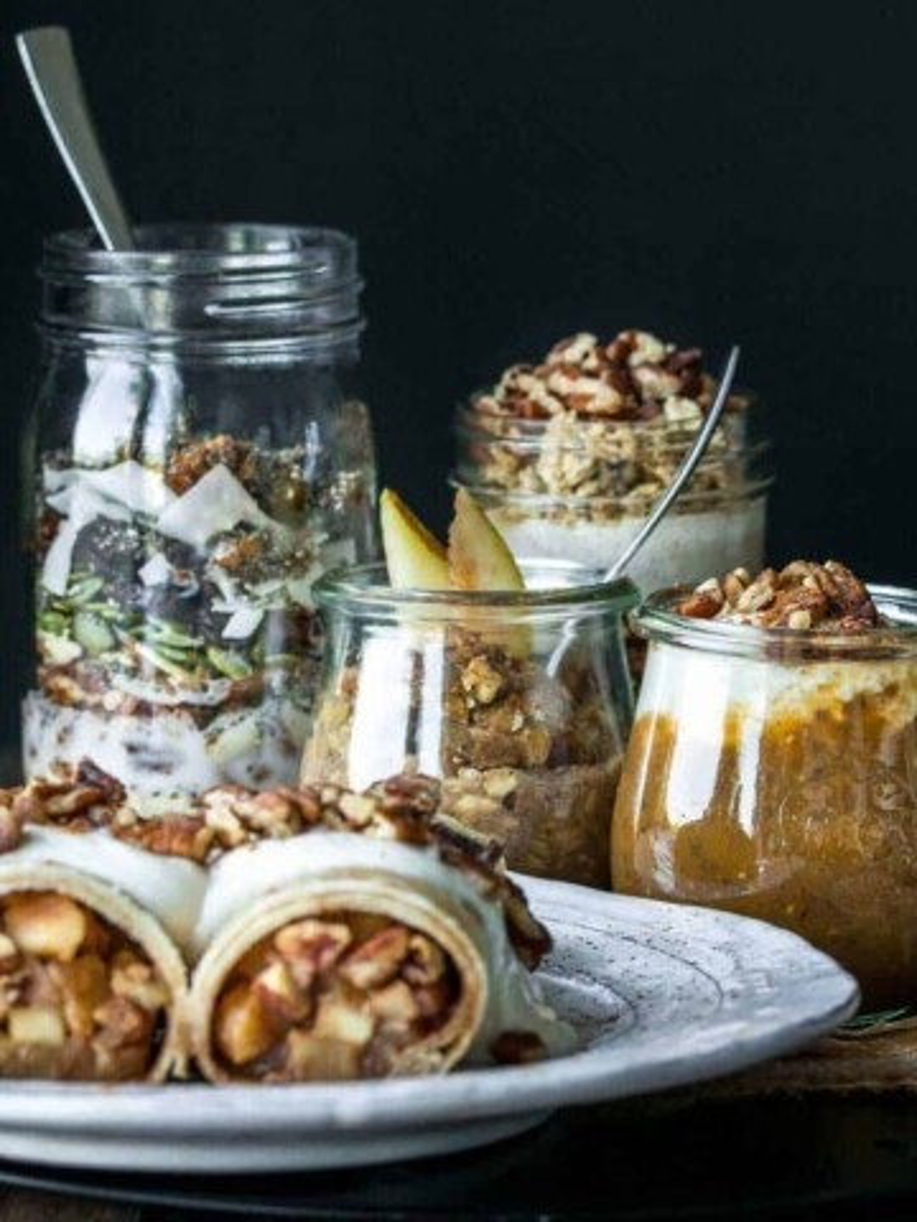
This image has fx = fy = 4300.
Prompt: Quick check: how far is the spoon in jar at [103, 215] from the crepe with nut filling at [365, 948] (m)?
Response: 0.352 m

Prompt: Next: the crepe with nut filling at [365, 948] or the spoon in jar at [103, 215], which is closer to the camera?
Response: the crepe with nut filling

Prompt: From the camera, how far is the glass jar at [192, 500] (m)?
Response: 1.116 m

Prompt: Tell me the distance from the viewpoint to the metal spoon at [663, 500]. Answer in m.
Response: 1.080 m

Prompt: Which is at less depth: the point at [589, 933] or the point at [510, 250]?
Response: the point at [589, 933]

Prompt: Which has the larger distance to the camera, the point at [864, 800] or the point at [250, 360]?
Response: the point at [250, 360]

